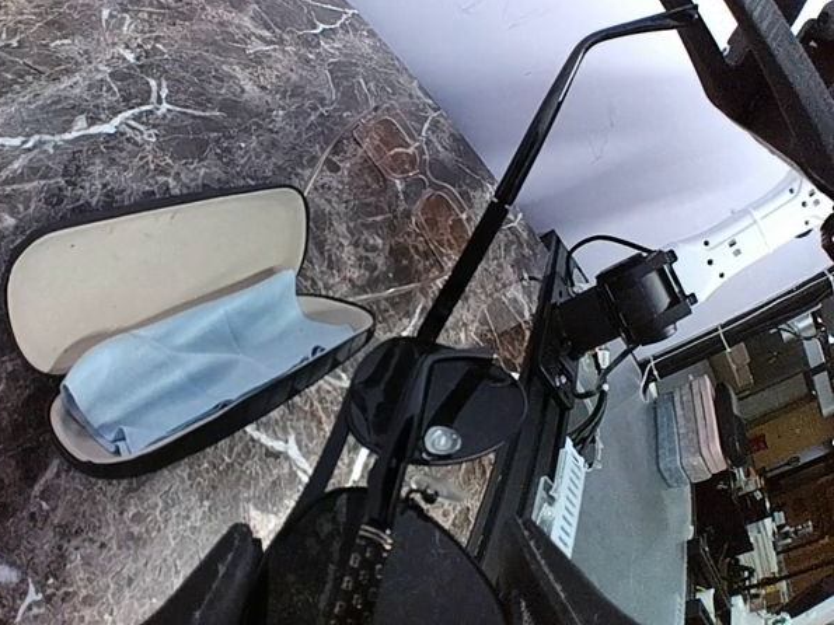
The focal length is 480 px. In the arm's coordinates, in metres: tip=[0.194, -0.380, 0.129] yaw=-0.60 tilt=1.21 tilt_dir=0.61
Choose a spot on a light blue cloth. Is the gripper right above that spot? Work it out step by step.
Light blue cloth: pixel (156, 379)
Spot straight below the gripper: (385, 545)
Error right in the image ≈ -0.032 m
Error up in the image ≈ 0.061 m
Image right, in the arm's axes = (cos(yaw), sin(yaw)) = (cos(-0.60), sin(-0.60)) = (0.825, -0.565)
Image up, in the arm's axes = (-sin(yaw), cos(yaw)) = (0.565, 0.825)
Move = error right × image right + error up × image up = -0.032 × (0.825, -0.565) + 0.061 × (0.565, 0.825) = (0.008, 0.068) m
Goal = tip + move = (0.194, -0.380) + (0.008, 0.068) = (0.202, -0.312) m
Length of the move = √(0.008² + 0.068²) = 0.068 m
Lined up (within 0.02 m)? 0.068 ≥ 0.02, so no
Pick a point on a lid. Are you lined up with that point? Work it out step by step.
Lid: pixel (94, 278)
Spot straight below the gripper: (385, 545)
Error right in the image ≈ -0.067 m
Error up in the image ≈ 0.090 m
Image right, in the arm's axes = (cos(yaw), sin(yaw)) = (cos(-0.60), sin(-0.60)) = (0.825, -0.565)
Image up, in the arm's axes = (-sin(yaw), cos(yaw)) = (0.565, 0.825)
Move = error right × image right + error up × image up = -0.067 × (0.825, -0.565) + 0.090 × (0.565, 0.825) = (-0.004, 0.112) m
Goal = tip + move = (0.194, -0.380) + (-0.004, 0.112) = (0.190, -0.268) m
Length of the move = √((-0.004)² + 0.112²) = 0.112 m
Lined up (within 0.02 m)? 0.112 ≥ 0.02, so no
